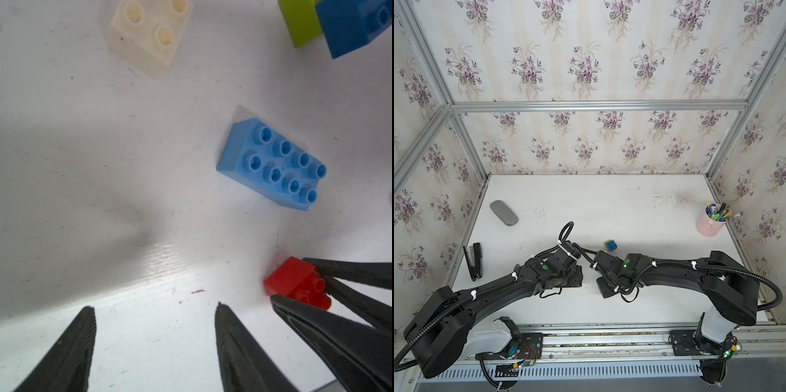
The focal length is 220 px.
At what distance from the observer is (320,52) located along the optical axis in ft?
0.56

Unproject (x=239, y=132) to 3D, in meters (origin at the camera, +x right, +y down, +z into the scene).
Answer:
(0.024, -0.036, 0.137)

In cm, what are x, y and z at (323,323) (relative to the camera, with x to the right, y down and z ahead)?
(6.9, 6.7, 13.9)

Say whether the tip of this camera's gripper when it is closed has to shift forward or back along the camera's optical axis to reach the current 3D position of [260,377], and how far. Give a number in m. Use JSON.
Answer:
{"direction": "back", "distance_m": 0.031}

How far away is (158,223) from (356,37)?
5.82 inches

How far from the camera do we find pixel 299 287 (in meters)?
0.17

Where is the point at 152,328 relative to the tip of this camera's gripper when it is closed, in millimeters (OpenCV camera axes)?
(-11, 30, 44)

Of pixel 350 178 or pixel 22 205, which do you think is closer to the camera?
pixel 22 205

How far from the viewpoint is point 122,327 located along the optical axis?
0.13m

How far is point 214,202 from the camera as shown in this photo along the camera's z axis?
14.6 cm

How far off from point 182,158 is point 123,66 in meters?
0.06

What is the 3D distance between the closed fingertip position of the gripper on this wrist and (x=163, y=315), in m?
0.05

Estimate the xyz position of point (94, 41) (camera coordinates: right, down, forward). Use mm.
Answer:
(-52, -74, 103)

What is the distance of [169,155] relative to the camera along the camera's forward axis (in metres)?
0.13

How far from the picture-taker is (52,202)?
10.3 centimetres

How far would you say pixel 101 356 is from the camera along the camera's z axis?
125 millimetres

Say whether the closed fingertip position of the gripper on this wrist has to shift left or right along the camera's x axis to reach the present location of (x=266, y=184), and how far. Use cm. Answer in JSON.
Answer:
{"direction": "right", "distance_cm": 5.6}

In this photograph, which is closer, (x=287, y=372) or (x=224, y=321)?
(x=224, y=321)

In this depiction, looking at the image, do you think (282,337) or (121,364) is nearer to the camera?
(121,364)

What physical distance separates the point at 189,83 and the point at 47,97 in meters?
0.08

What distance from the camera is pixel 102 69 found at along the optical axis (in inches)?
4.19

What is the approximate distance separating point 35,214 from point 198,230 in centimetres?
9.4

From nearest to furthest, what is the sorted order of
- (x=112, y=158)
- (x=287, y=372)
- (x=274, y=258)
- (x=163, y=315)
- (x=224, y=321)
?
(x=224, y=321), (x=112, y=158), (x=163, y=315), (x=274, y=258), (x=287, y=372)

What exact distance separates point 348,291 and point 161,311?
4.95 inches

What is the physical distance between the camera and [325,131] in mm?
183

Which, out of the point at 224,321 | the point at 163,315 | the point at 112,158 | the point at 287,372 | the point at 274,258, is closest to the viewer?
the point at 224,321

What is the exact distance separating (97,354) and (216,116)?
153mm
